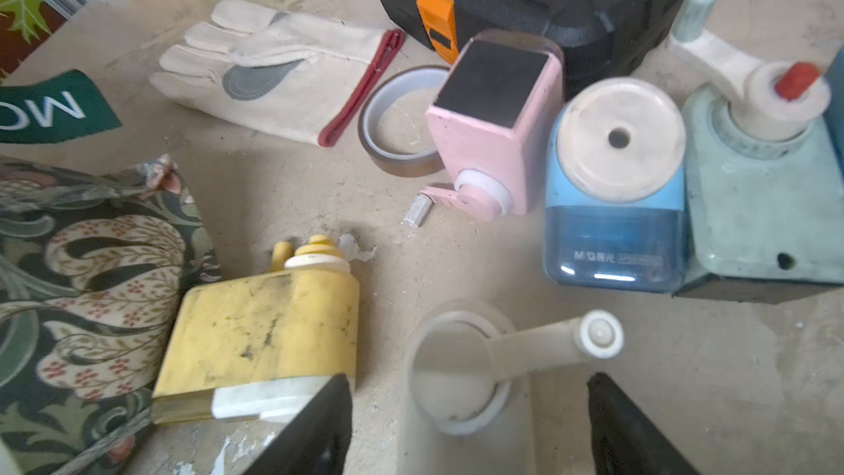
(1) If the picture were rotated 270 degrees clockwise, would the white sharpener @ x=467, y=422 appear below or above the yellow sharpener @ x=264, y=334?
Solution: above
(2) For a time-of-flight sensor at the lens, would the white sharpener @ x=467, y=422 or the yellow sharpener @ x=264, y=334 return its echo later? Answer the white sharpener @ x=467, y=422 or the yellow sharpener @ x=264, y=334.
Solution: the yellow sharpener
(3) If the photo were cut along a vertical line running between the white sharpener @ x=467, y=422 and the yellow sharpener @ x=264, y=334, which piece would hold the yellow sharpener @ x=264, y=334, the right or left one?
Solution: left
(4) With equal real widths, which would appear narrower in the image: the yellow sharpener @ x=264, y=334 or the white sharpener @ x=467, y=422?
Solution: the yellow sharpener
